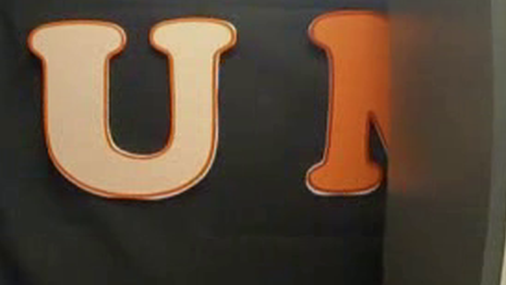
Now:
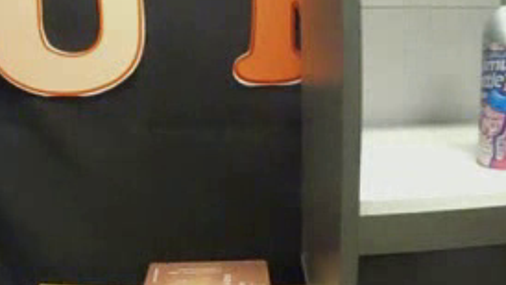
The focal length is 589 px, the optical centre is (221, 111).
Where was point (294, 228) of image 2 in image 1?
out of view
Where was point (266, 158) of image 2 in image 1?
[342, 265]
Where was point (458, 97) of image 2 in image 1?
out of view
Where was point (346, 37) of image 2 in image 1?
[499, 172]
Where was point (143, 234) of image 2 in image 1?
out of view
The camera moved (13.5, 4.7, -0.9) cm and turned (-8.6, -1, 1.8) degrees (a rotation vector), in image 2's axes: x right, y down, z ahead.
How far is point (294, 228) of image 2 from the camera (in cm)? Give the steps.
In image 1: out of view, so can't triangulate
Estimated depth ≈ 99.8 cm
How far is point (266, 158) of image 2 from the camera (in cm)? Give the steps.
In image 1: (342, 265)
Lens distortion: too large to triangulate
Estimated depth ≈ 97.6 cm
